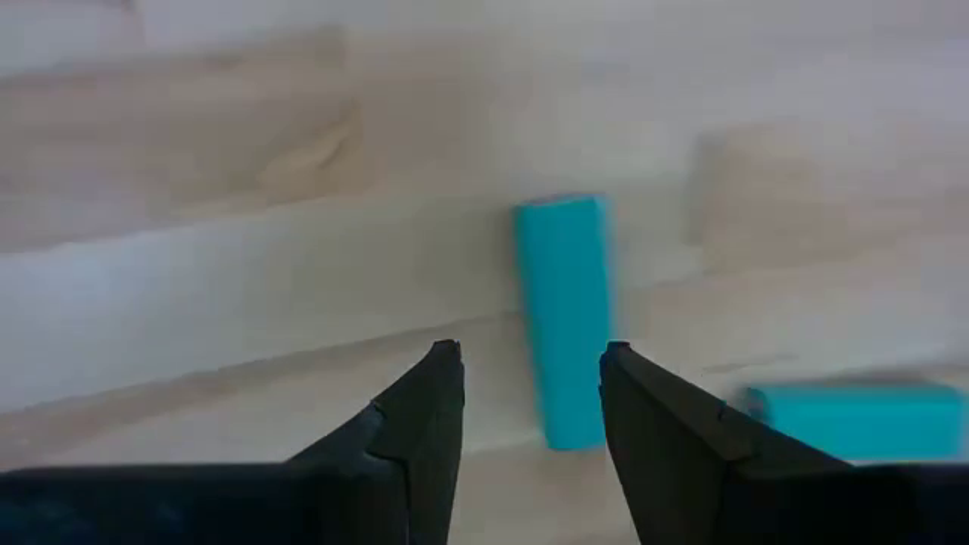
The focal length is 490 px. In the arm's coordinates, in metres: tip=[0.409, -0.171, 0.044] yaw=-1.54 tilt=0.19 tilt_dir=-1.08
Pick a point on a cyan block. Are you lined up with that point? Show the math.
Cyan block: pixel (563, 320)
Going straight down, the gripper lands at: (496, 299)
Offset right in the image: about 0.018 m
Offset up in the image: about -0.004 m
Image right, in the arm's axes = (cos(yaw), sin(yaw)) = (cos(-1.54), sin(-1.54)) = (0.031, -1.000)
Image up, in the arm's axes = (-sin(yaw), cos(yaw)) = (1.000, 0.031)
Move = offset right * image right + offset up * image up = 0.018 * (0.031, -1.000) + (-0.004) * (1.000, 0.031) = (-0.003, -0.018) m
New position = tip + move = (0.409, -0.171) + (-0.003, -0.018) = (0.406, -0.189) m
Distance to move = sqrt((-0.003)^2 + (-0.018)^2) = 0.018 m
Lined up (within 0.02 m)? 0.018 < 0.02, so yes
